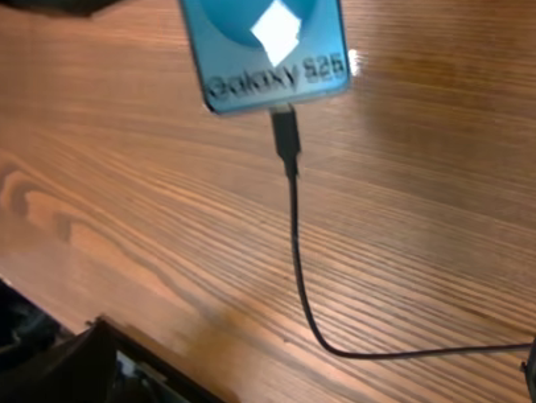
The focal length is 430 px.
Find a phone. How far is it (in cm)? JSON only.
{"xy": [260, 1], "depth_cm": 17.9}
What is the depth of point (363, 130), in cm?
31.2
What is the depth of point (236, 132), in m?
0.38
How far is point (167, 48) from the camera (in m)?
0.41
